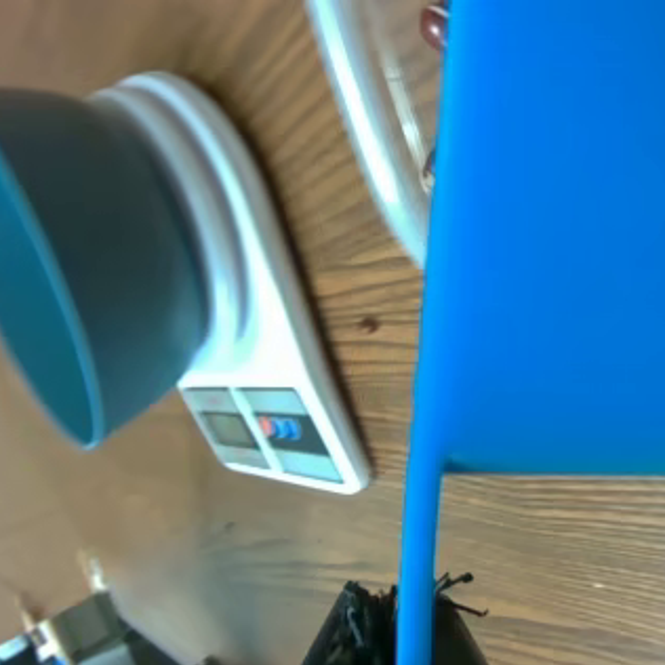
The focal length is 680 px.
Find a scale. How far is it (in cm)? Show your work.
Position in the image: (257, 388)
Edge pixels: (143, 74), (294, 483)
Span in the image = √((294 - 143)² + (483 - 74)²) = 436 px
True span ≈ 21.3 cm
Depth = focal length × true span / span in the image = 680 × 21.3 / 436 = 33.2 cm
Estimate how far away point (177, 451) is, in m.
0.550
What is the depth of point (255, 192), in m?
0.295
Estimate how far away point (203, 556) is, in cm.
60.9
